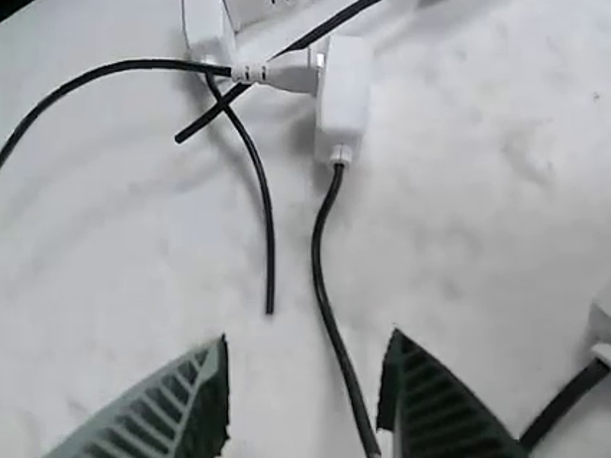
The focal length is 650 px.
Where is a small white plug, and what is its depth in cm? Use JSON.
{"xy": [344, 88], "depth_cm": 23.6}
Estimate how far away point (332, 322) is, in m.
0.214
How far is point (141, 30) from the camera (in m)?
0.312
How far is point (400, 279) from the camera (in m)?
0.216
